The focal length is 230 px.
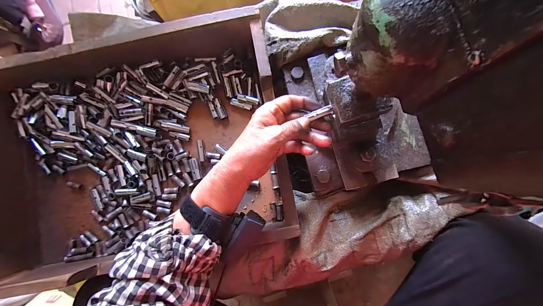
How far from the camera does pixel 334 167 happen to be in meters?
0.35

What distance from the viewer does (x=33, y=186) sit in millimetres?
401

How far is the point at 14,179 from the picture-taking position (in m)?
0.38

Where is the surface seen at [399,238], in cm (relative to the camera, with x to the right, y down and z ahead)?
(19.2, 12.8, 34.7)

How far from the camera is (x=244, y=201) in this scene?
15.39 inches

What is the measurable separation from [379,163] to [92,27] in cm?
54.0

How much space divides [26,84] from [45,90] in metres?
0.04

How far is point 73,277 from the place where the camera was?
31.7 centimetres

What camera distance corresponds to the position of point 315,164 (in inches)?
14.00

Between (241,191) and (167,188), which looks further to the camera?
(167,188)

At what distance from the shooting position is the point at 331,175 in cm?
34.9

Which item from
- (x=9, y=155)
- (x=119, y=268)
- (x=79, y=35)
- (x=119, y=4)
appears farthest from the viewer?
(x=119, y=4)

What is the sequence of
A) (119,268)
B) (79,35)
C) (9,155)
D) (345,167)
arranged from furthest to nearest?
(79,35)
(9,155)
(345,167)
(119,268)

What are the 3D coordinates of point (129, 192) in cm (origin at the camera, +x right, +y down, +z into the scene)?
(-23.3, 6.5, 38.1)

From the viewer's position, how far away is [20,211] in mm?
363

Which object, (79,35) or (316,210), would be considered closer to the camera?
(316,210)

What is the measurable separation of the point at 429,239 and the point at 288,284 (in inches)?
8.83

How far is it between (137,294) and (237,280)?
17.7 centimetres

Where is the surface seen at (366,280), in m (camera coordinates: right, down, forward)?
(0.295, 0.398, 0.723)

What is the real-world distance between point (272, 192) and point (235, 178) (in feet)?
0.42

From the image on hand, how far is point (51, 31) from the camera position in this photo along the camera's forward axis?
90.2 cm

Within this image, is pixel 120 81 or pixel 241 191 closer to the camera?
pixel 241 191

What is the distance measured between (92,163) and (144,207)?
0.386 feet
